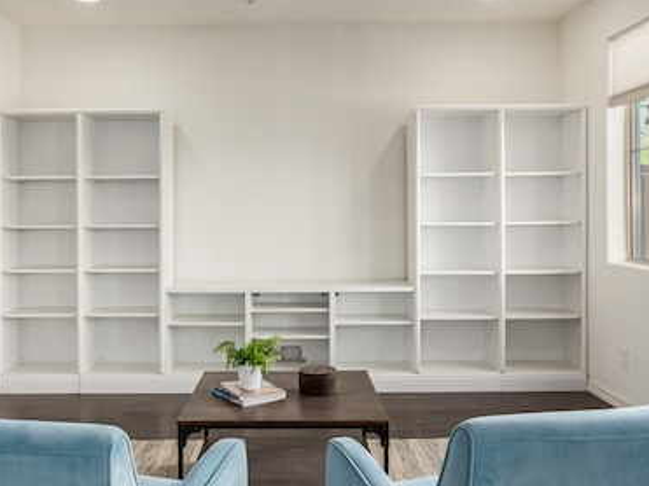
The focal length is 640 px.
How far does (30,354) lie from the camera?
4843 millimetres

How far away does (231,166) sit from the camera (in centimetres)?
490

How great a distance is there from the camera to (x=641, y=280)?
3962 millimetres

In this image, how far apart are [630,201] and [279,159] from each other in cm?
248

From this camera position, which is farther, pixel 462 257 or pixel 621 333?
pixel 462 257

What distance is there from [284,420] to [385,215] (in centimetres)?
254

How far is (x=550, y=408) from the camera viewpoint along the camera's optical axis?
4.24 meters

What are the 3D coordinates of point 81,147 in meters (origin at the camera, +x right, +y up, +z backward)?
(-1.74, 0.68, -4.45)

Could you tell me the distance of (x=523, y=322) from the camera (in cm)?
498

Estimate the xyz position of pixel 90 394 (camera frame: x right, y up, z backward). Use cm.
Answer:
(-167, -107, -450)

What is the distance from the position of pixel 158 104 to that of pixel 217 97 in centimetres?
46

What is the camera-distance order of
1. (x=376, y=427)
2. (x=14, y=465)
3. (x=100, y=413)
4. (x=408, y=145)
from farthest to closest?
(x=408, y=145) → (x=100, y=413) → (x=376, y=427) → (x=14, y=465)

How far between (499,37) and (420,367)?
260 centimetres

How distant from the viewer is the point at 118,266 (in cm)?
478

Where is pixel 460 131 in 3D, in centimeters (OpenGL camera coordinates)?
(104, 86, -493)

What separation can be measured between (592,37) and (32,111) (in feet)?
13.0

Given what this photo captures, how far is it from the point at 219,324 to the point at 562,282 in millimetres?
2614

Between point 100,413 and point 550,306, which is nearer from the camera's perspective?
point 100,413

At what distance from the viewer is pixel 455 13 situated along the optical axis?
4.68m

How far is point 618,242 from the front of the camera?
4.39 metres

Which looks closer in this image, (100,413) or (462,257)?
(100,413)

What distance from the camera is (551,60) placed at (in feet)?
16.4

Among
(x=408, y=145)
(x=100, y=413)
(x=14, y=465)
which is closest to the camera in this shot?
(x=14, y=465)
